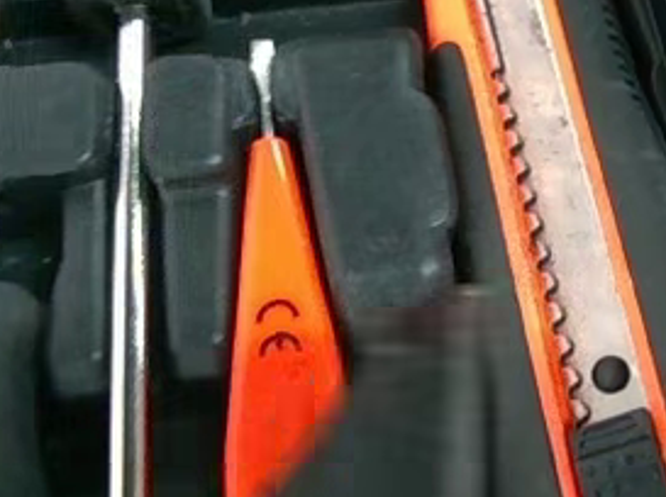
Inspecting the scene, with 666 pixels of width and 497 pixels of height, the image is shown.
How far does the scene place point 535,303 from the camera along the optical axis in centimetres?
13.2

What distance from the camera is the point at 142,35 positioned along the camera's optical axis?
0.158 meters

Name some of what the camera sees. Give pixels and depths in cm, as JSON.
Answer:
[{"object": "utility knife", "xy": [572, 244], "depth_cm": 13.6}, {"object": "thin all-orange screwdriver", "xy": [281, 342], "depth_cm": 13.2}]

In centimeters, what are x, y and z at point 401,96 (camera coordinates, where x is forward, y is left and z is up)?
(14.4, -1.0, 2.3)

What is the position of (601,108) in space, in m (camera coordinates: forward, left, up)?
(0.141, -0.040, 0.021)

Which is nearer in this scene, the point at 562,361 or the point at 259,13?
the point at 562,361

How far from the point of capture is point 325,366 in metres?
0.129

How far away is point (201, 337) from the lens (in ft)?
0.449

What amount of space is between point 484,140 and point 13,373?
0.071 meters

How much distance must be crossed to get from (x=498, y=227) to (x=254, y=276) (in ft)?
0.113

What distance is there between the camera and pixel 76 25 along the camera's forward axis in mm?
165

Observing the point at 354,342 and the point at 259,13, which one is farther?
the point at 259,13

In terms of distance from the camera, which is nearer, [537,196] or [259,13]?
[537,196]

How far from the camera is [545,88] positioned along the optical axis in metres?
0.146

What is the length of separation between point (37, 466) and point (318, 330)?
0.039 metres

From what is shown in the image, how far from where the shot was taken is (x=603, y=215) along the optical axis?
0.444 feet

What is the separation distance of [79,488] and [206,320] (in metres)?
0.027

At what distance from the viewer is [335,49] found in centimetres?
14.8
